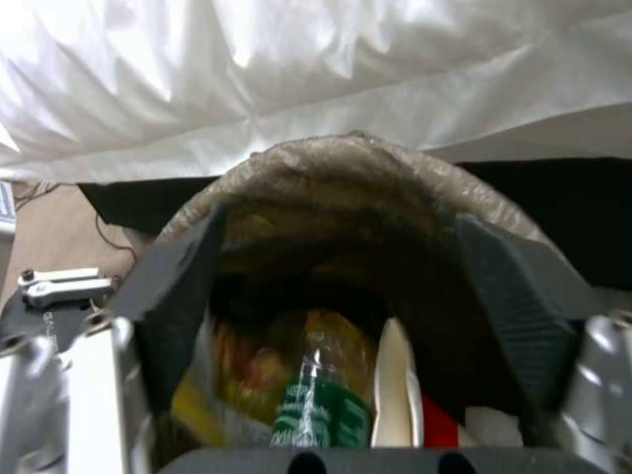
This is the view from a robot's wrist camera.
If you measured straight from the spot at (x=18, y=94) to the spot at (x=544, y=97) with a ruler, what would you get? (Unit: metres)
0.593 metres.
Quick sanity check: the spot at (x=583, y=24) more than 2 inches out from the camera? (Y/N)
Y.
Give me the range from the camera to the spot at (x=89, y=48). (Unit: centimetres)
35.6 centimetres.
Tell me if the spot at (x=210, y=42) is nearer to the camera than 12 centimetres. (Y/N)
N.
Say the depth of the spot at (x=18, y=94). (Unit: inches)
17.7 inches.
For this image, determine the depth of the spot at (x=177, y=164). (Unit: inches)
15.7 inches.
